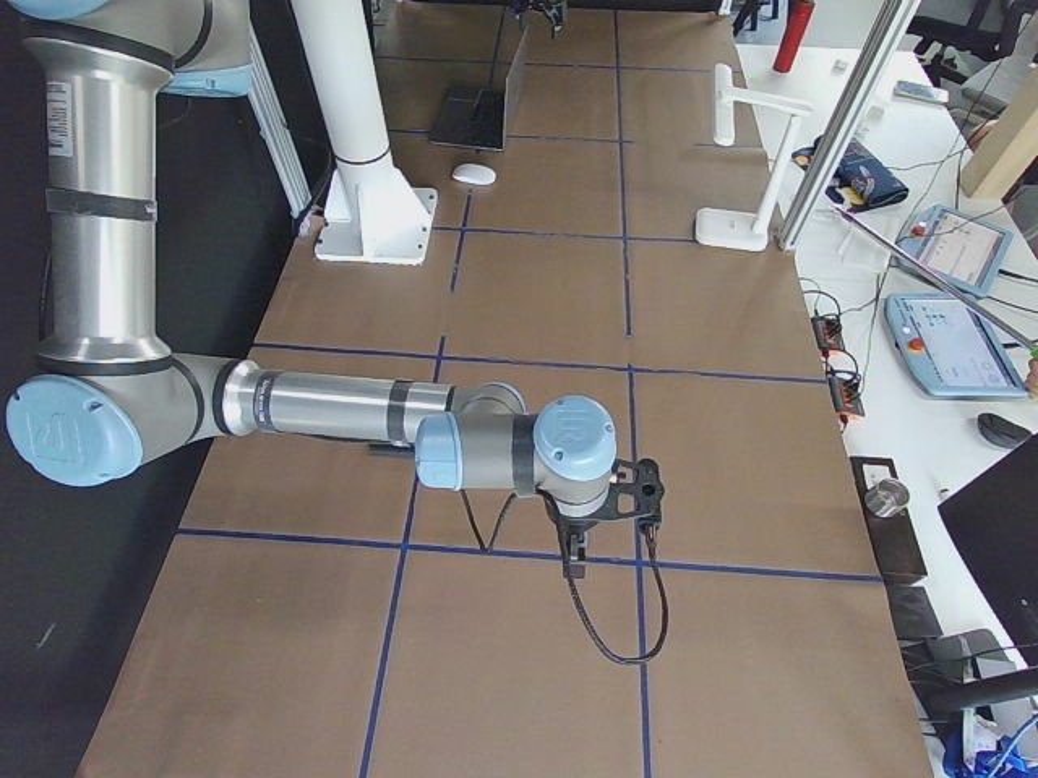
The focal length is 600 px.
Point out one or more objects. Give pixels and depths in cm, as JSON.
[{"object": "white computer mouse", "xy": [472, 174], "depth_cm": 157.4}, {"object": "grey laptop", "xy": [474, 119], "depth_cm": 173.8}, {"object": "dark blue pencil pouch", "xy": [862, 179], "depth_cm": 171.6}, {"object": "aluminium frame post", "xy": [889, 25], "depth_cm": 101.8}, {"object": "red bottle", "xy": [795, 25], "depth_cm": 201.3}, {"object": "black desk mouse", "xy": [1004, 433], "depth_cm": 124.5}]
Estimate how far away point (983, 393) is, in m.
1.30
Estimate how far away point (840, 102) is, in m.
1.17
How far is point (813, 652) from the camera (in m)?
0.93
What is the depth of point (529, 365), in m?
1.24
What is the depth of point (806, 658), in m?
0.92
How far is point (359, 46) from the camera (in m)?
1.10
